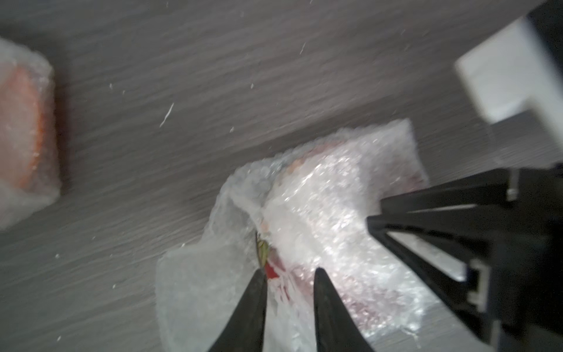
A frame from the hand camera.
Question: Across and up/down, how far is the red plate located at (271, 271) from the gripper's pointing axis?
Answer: Left 9 mm, then down 47 mm.

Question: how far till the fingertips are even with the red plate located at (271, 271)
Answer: 42 mm.

